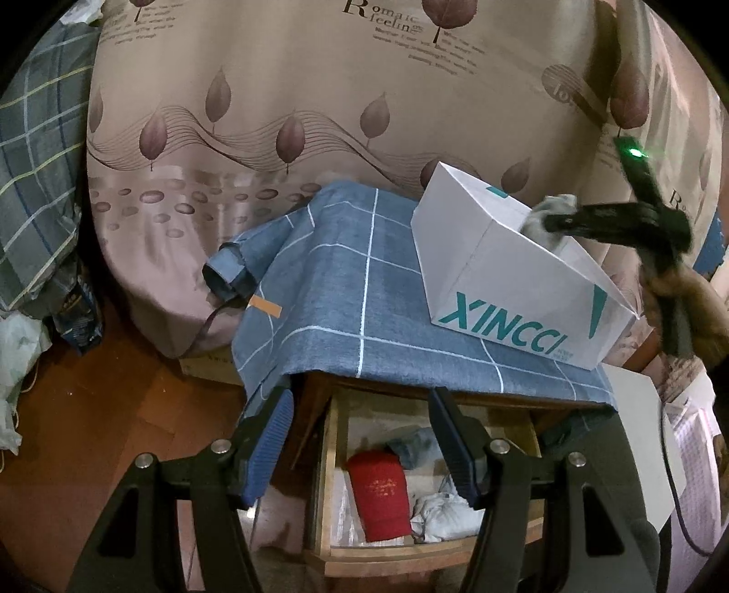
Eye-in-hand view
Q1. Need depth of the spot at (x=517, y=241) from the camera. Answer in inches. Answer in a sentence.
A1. The camera sees the spot at (x=517, y=241) at a depth of 7.5 in.

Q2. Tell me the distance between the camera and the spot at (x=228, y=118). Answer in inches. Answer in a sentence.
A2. The spot at (x=228, y=118) appears at a camera distance of 12.9 in.

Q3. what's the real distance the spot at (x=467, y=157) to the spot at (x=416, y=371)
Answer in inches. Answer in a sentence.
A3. The Euclidean distance from the spot at (x=467, y=157) to the spot at (x=416, y=371) measures 17.7 in.

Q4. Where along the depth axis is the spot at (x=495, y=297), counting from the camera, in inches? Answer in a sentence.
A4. Seen from the camera, the spot at (x=495, y=297) lies at a depth of 9.1 in.

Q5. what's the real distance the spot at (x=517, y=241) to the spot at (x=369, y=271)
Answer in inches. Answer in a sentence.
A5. Measured in 3D, the distance from the spot at (x=517, y=241) to the spot at (x=369, y=271) is 5.9 in.

